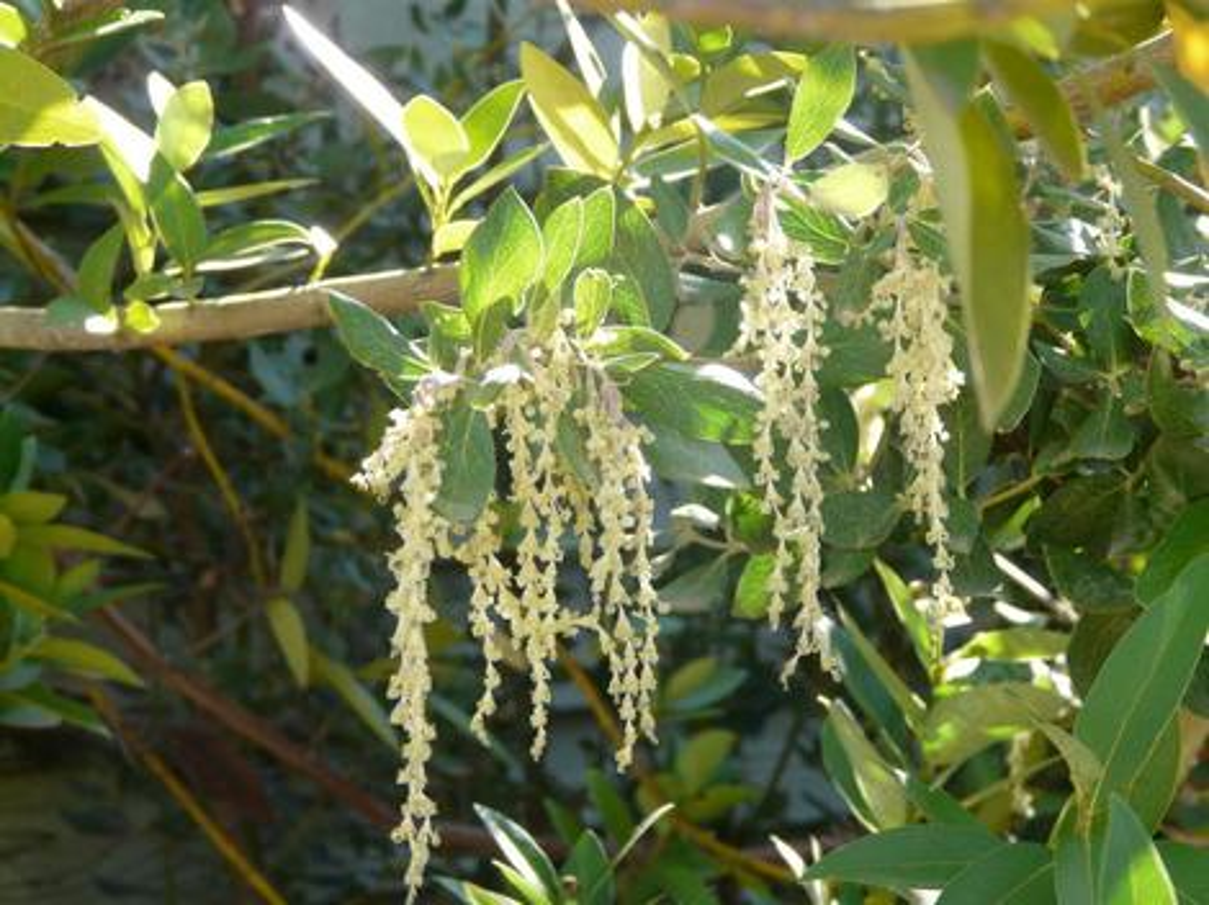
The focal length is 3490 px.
What distance separates the pale yellow flower tassel located at (788, 417) from the camera?
1071 mm
How far is the green leaf located at (978, 222) from me, looking through this camera?
798 mm
Is the camera closer to pixel (34, 595) than to pixel (1061, 366)?
no
Guess how far pixel (870, 237) is from the lens.
1162 mm
So is pixel (1104, 471) further from the camera than 600 mm, would you say?
yes
